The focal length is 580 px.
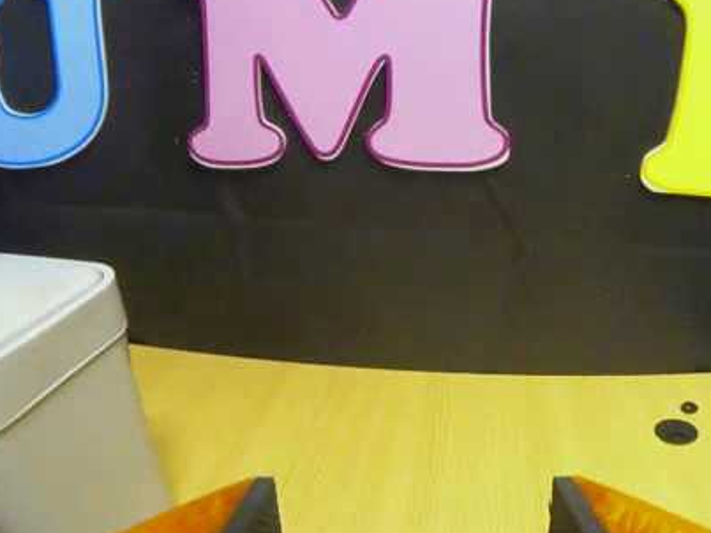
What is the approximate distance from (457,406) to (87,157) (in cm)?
59.1

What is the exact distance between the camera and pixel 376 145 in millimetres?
604

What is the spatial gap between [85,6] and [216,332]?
0.525 meters

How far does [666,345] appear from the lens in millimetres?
695

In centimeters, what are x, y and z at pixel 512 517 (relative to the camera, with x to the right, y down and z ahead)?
(15.2, 28.4, 49.5)

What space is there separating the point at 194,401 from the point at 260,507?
0.615 m

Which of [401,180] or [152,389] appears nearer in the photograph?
[401,180]

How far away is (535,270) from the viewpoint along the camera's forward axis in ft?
2.178

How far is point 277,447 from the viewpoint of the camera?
616mm

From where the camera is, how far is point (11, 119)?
610 mm

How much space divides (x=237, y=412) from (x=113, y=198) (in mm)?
343

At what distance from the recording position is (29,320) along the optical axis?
0.301m

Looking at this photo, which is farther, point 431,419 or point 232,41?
point 431,419

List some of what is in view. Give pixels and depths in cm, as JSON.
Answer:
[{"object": "wooden desk", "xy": [420, 473], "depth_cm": 57.1}]

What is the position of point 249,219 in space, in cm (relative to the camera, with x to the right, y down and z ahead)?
(-12.8, -6.3, 67.0)

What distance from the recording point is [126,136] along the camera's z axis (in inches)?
24.70

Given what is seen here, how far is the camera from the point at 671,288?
0.656 meters

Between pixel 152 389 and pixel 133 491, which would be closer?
pixel 133 491
